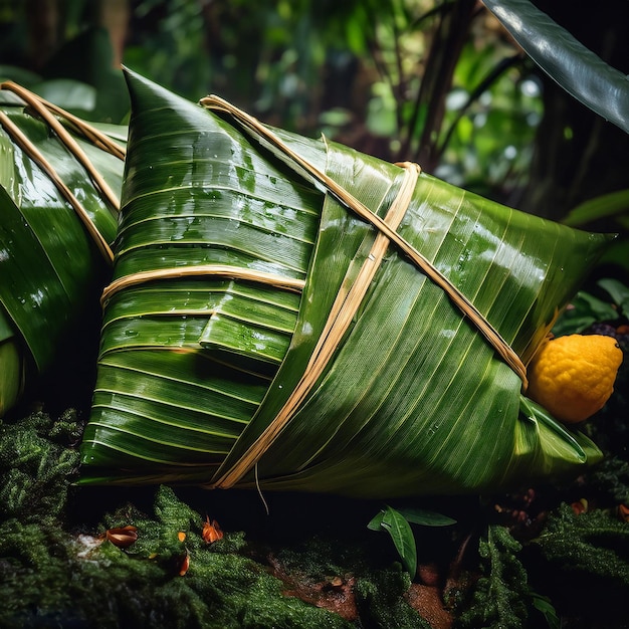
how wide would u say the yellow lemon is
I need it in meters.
0.044

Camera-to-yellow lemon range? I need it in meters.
0.362

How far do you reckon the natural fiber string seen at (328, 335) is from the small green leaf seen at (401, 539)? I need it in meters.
0.105

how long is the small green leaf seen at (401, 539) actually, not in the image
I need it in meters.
0.035

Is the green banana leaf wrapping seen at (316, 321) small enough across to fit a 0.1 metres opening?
No.

